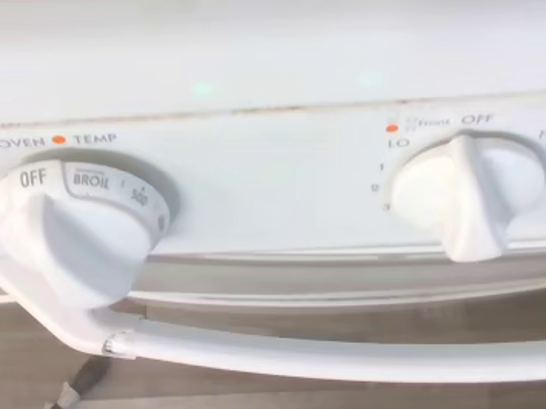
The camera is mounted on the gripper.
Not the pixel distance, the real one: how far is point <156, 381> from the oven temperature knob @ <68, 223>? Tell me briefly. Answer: ~91.7 cm
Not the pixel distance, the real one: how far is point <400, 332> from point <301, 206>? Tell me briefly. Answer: ~87.3 cm
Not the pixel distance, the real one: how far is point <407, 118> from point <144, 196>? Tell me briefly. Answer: ~8.9 cm
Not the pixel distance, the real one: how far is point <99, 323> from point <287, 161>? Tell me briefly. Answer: ~13.9 cm
